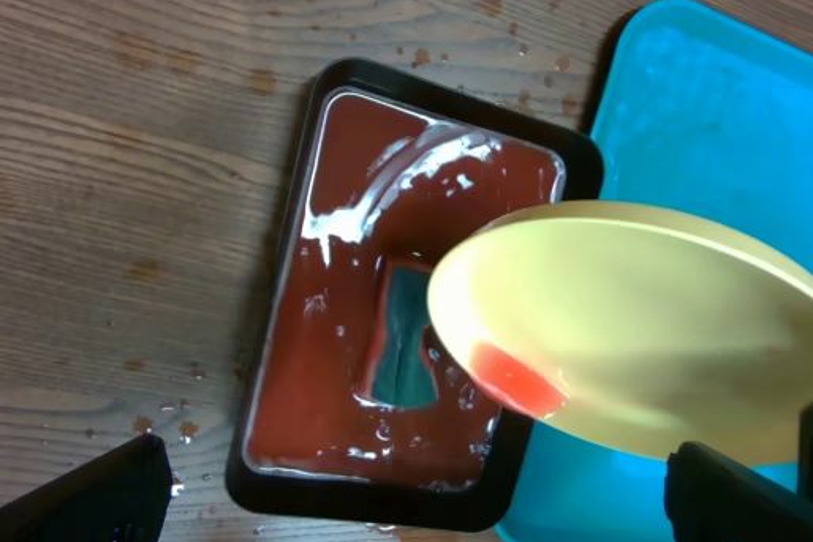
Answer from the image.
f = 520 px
(1) lateral/vertical alignment correction for the black tray @ (465, 511)
Use centimeters. Roughly is fine. Leave out the unit. Use signs: + is left and up.
Solution: -3, -24
(2) Is the yellow plate @ (682, 335) to your left, gripper-wise?
Solution: No.
(3) From where this photo was taken, how far away is the black tray @ (465, 511) (centimeters)? Roughly is fine. Leave out the unit.
Solution: 37
